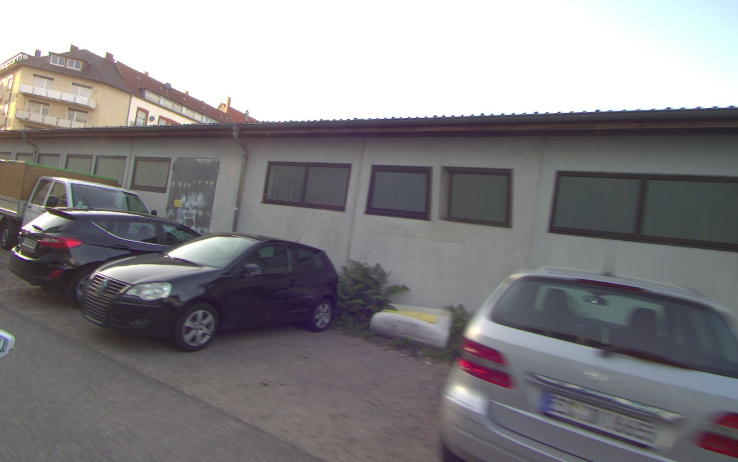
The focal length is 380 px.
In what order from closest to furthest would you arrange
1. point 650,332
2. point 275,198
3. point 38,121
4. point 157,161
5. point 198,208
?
point 650,332 → point 275,198 → point 198,208 → point 157,161 → point 38,121

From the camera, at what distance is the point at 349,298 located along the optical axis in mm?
7398

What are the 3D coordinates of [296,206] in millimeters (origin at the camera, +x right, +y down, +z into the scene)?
(-1745, -799, 8974)

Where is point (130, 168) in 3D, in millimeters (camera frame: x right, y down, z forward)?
(-7817, -2275, 12341)

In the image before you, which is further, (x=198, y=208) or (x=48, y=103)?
(x=48, y=103)

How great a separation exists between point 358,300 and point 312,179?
119 inches

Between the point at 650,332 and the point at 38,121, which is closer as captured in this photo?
the point at 650,332

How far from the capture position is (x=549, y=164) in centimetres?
648

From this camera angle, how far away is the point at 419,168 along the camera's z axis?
760 centimetres

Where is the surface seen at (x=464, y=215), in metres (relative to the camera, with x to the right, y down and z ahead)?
(1.76, -0.46, 7.13)

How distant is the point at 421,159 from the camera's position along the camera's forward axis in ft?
24.9

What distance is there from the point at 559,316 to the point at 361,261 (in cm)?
587

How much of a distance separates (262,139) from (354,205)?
10.8 ft

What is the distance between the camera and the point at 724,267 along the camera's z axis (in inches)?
210

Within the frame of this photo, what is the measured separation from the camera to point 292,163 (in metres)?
9.16

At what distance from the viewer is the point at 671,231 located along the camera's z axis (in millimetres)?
5643

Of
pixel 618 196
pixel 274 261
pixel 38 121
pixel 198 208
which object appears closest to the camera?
pixel 618 196

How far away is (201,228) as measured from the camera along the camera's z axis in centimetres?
1043

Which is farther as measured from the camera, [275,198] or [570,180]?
[275,198]

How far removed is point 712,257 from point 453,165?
13.4ft

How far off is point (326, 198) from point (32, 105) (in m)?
52.1

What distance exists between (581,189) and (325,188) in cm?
513

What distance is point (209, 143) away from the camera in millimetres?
10605
